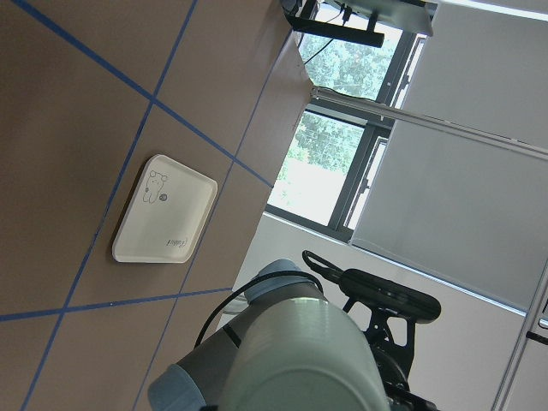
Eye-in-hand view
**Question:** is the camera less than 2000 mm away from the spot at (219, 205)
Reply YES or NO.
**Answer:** YES.

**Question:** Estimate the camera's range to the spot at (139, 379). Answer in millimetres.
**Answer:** 1035

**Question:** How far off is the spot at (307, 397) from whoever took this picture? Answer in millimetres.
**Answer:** 126

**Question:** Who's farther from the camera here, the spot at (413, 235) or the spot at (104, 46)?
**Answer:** spot at (413, 235)

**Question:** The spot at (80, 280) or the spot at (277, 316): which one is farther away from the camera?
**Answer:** spot at (80, 280)

